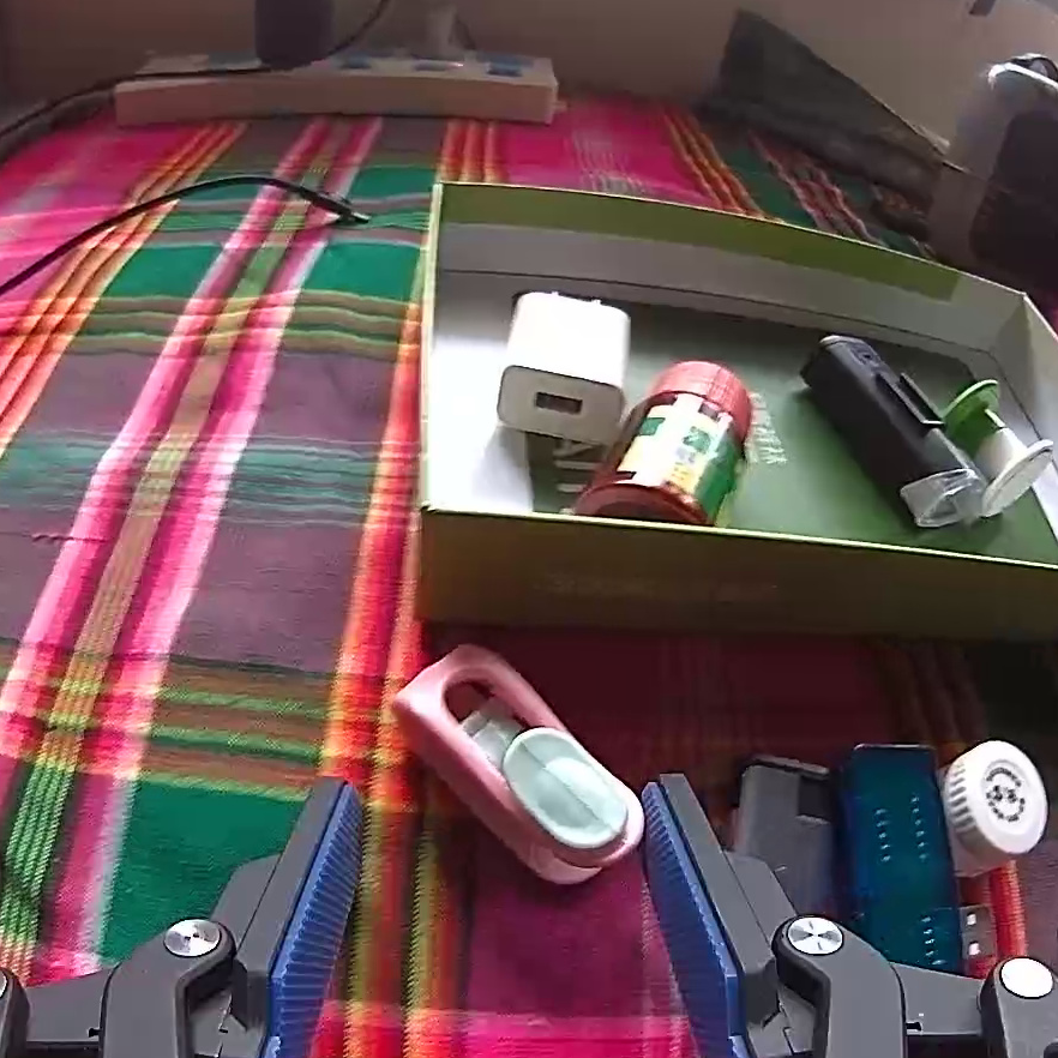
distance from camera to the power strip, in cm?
33.0 centimetres.
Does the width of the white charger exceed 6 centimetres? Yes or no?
No.
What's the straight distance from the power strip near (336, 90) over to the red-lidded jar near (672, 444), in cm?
33.2 centimetres.
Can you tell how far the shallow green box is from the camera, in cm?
15.1 centimetres.
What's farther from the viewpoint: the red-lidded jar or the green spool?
The green spool.
